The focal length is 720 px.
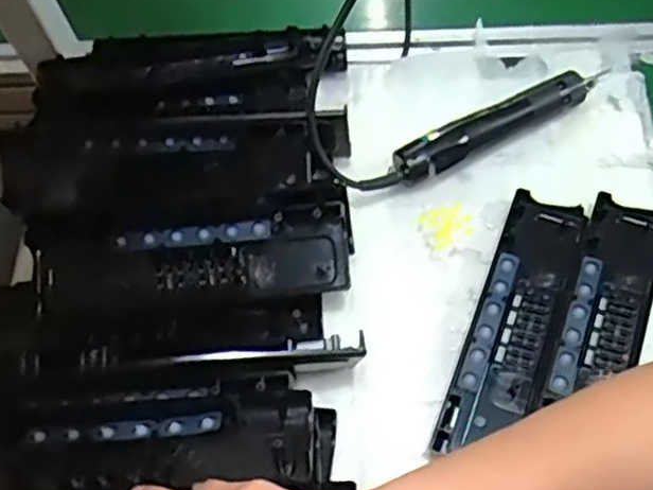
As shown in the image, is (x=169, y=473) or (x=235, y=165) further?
(x=235, y=165)

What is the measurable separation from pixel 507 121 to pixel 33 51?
1.377 feet

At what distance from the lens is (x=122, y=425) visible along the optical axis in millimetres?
493

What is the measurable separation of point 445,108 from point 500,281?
0.22 metres

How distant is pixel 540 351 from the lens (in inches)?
22.24

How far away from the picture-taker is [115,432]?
0.49 meters

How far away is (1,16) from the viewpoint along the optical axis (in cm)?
65.3

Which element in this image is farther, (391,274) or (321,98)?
(321,98)

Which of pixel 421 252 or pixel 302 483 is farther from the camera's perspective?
pixel 421 252

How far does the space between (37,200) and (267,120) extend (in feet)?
0.68

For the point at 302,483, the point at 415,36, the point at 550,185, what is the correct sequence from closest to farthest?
the point at 302,483 < the point at 550,185 < the point at 415,36

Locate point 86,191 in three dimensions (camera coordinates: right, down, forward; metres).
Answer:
(-0.193, -0.042, 0.626)

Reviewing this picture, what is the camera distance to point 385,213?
64.3 cm

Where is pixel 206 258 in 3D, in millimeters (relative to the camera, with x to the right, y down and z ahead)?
(-93, 12, 589)

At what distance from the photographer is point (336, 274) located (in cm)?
58.4

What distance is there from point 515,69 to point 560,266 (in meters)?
0.22

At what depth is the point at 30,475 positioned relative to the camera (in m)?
0.47

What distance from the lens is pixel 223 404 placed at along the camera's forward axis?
49.0cm

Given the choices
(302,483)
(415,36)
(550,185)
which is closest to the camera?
(302,483)

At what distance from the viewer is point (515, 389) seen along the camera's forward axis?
1.794 ft

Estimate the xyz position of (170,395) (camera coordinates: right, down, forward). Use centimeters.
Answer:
(-10.5, 10.3, 50.2)

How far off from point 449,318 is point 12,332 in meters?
0.34

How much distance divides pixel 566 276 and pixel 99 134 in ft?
1.31
